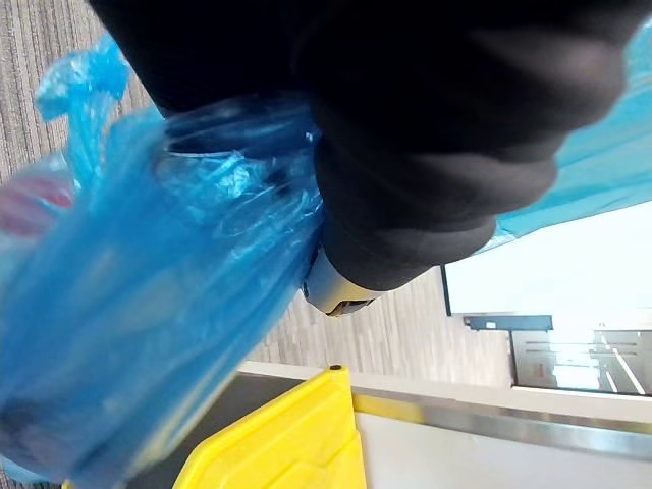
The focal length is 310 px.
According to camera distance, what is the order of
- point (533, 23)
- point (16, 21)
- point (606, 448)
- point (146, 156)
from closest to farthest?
point (533, 23)
point (146, 156)
point (606, 448)
point (16, 21)

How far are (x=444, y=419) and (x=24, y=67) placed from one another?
957 mm

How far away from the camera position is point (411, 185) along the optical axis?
0.076m

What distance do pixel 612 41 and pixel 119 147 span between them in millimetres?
157

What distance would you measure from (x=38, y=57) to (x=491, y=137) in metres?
0.873

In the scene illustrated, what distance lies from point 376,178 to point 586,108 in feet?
0.140

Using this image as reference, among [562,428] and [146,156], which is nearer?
[146,156]

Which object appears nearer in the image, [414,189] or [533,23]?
[533,23]

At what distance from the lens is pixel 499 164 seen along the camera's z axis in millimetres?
70

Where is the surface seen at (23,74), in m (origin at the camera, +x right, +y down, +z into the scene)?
(-0.580, -0.337, 0.567)

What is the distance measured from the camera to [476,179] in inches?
2.83

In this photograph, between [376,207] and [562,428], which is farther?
[562,428]

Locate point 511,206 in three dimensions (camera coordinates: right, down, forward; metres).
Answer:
(0.047, -0.013, 0.080)

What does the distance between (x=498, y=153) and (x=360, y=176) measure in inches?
1.29

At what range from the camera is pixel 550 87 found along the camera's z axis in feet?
0.171

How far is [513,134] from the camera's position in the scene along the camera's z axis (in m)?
0.061

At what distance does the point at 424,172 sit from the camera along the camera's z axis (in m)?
0.072

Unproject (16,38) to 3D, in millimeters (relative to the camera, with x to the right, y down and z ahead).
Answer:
(-592, -405, 558)

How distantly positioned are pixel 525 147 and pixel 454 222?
3.0cm

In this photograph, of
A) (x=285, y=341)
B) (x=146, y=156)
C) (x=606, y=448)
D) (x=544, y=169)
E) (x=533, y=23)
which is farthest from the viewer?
(x=285, y=341)

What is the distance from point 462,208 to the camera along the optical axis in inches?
3.19

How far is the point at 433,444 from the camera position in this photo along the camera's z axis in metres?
0.467

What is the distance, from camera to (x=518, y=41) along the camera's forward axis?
4.8 cm
